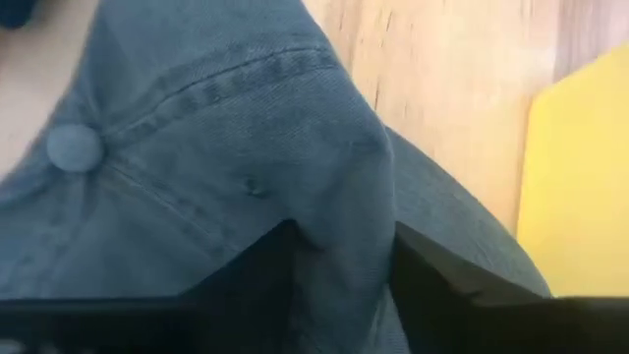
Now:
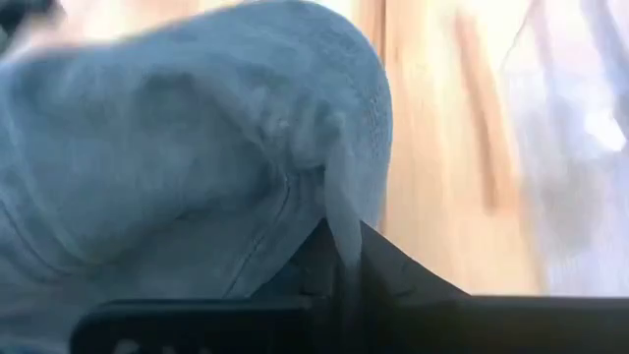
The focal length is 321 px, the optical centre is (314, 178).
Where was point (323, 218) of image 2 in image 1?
moved
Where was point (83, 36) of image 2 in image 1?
out of view
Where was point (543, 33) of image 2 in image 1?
out of view
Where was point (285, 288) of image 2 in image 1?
on the gripper
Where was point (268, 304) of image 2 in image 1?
on the gripper
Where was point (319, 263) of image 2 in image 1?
on the gripper
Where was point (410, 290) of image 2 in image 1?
on the gripper
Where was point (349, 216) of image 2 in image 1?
moved
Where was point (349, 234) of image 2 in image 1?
on the gripper
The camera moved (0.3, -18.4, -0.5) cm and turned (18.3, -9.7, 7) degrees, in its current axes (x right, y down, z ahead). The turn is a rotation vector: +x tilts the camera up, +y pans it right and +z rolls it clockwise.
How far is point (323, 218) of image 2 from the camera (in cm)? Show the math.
Match in image 1: it moved, so can't triangulate
Estimated depth ≈ 10.2 cm
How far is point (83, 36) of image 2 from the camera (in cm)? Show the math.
Match in image 1: out of view, so can't triangulate
Estimated depth ≈ 30.0 cm
